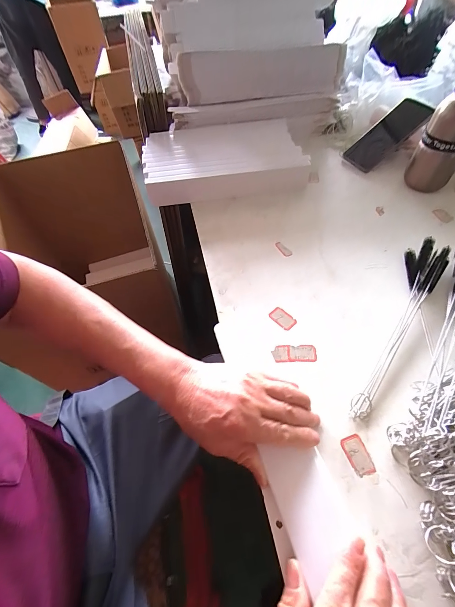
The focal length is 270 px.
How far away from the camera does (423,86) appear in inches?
21.67

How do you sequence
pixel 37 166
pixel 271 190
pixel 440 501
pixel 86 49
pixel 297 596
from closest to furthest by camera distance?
pixel 297 596
pixel 440 501
pixel 271 190
pixel 37 166
pixel 86 49

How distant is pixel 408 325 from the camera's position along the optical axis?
1.154 feet

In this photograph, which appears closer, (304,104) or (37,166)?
(304,104)

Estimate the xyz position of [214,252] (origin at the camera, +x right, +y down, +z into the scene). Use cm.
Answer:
(-2.2, -8.8, 46.4)

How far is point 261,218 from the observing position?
498 millimetres

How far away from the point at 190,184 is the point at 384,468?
509mm

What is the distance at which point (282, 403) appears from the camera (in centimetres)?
27.1

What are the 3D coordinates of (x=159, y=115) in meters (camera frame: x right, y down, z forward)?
(-0.160, -0.440, 0.633)

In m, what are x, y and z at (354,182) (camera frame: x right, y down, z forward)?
(0.254, -0.242, 0.540)

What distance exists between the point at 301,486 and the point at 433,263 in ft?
1.16

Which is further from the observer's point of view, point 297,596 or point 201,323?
point 201,323

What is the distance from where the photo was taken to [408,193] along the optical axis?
0.52 meters

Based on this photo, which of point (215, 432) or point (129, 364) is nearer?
point (215, 432)

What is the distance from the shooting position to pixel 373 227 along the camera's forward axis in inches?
18.46

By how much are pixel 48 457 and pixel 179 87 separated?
2.489 feet

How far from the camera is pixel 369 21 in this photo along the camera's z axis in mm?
685

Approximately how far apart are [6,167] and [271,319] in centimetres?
123.5

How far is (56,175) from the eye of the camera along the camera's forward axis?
1.01m

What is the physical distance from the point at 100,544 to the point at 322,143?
791mm

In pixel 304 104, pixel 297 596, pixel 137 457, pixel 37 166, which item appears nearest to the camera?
pixel 297 596

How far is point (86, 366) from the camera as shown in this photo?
0.75m

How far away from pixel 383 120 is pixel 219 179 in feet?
1.19
